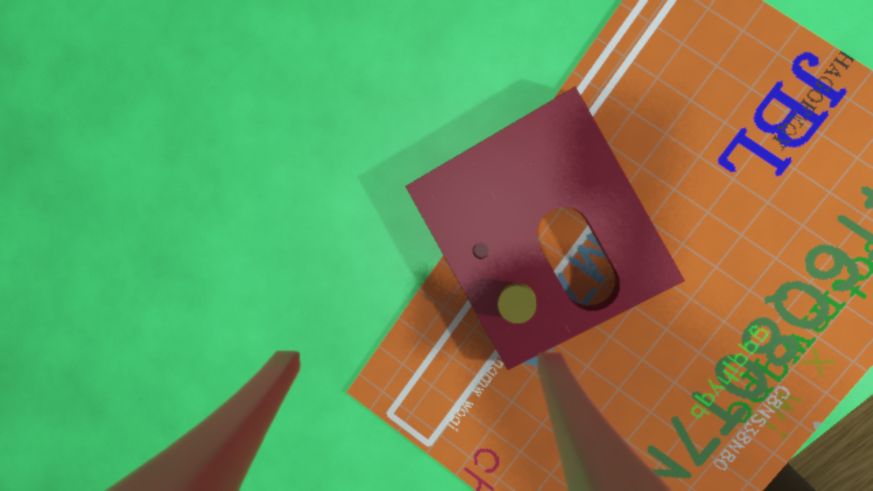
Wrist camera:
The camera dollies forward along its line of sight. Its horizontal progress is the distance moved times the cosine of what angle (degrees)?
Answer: 80 degrees
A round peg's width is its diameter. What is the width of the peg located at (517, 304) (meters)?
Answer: 0.021 m
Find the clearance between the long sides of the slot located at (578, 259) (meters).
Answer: 0.030 m
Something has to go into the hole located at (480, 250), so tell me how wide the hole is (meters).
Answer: 0.009 m
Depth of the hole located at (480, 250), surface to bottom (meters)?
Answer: 0.009 m
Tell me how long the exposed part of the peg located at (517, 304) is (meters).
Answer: 0.012 m
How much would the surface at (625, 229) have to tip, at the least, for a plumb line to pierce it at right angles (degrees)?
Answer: 0 degrees
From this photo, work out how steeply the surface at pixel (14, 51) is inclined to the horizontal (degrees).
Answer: 0 degrees
